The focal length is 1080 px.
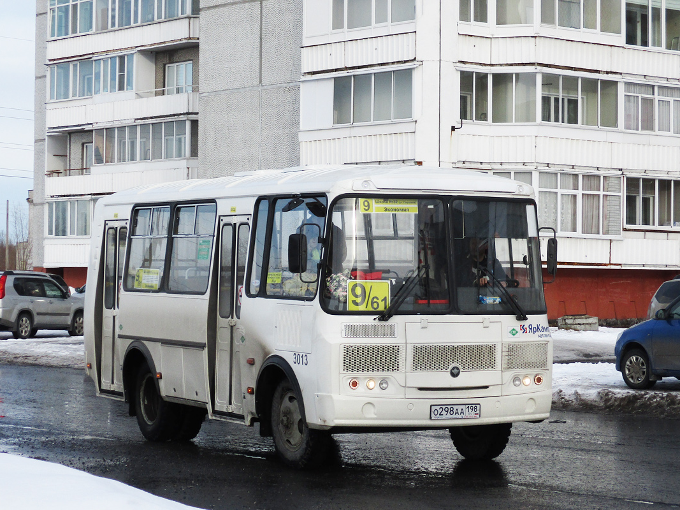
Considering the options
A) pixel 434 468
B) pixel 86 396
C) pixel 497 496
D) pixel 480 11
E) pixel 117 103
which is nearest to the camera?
pixel 497 496

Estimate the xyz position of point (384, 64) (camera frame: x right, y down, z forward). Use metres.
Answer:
(1.38, -5.88, 33.44)

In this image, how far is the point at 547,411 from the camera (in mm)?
9676

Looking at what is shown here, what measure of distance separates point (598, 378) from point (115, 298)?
8.74 metres

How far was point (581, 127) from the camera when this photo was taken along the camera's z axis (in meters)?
33.7

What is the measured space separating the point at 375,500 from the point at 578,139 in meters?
27.1

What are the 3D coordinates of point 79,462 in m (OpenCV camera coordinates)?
(-2.36, 1.88, 9.79)

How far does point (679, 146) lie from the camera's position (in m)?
35.5

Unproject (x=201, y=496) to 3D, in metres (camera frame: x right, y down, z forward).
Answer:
(-1.05, 1.84, 8.25)

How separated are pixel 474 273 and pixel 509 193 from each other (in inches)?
34.8

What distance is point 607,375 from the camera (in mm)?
18400

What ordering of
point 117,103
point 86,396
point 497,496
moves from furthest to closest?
point 117,103, point 86,396, point 497,496

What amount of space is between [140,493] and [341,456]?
12.2ft

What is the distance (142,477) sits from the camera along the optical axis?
30.0 feet

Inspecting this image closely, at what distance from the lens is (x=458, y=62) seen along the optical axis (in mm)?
32945

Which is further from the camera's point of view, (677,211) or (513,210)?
(677,211)

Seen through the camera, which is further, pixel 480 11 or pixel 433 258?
pixel 480 11

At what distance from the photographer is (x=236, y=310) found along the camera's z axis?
33.9ft

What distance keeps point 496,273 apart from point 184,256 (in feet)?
11.5

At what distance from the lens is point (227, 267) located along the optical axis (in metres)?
10.6

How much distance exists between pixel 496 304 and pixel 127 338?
4.72 m

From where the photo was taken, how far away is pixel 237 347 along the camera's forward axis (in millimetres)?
10256

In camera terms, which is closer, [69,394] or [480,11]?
[69,394]
